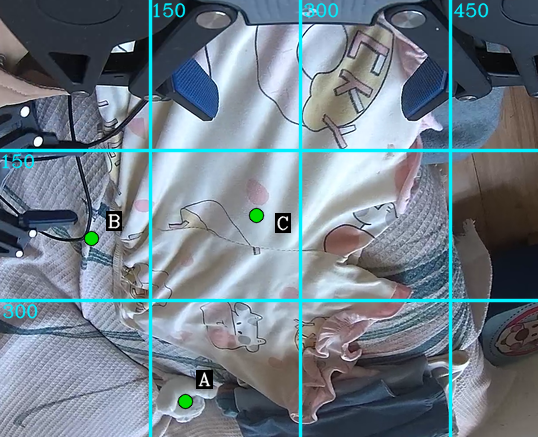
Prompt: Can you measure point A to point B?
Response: around 0.345m

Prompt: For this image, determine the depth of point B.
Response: around 0.395m

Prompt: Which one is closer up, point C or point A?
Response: point C

